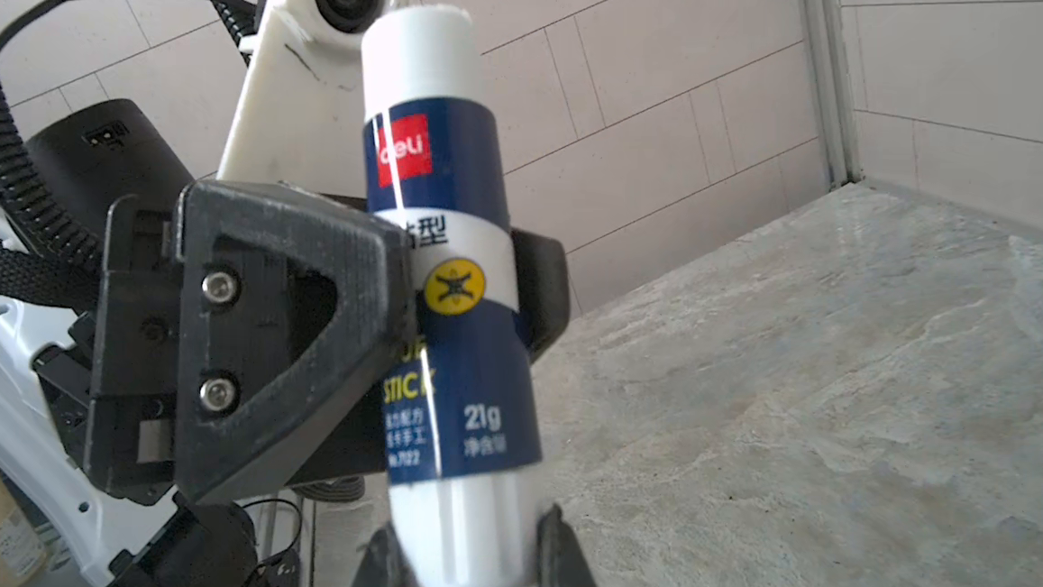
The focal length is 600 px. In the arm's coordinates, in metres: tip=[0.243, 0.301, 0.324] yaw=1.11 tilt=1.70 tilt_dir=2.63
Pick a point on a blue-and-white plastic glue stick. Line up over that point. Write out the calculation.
Blue-and-white plastic glue stick: at (443, 176)
Spot straight below the gripper: (468, 563)
Offset right in the image ≈ 0.013 m (measured parallel to the ground, though from here the point appears left of the landing spot)
Offset up in the image ≈ 0.024 m
Image right, in the arm's axes = (cos(yaw), sin(yaw)) = (cos(1.11), sin(1.11)) = (0.445, 0.896)
Image up, in the arm's axes = (-sin(yaw), cos(yaw)) = (-0.896, 0.445)
Move = offset right × image right + offset up × image up = 0.013 × (0.445, 0.896) + 0.024 × (-0.896, 0.445) = (-0.016, 0.022) m
Goal = tip + move = (0.243, 0.301) + (-0.016, 0.022) = (0.227, 0.323) m
Distance to move = √((-0.016)² + 0.022²) = 0.027 m
Lined up before the move (within 0.02 m)? 0.027 ≥ 0.02, so no
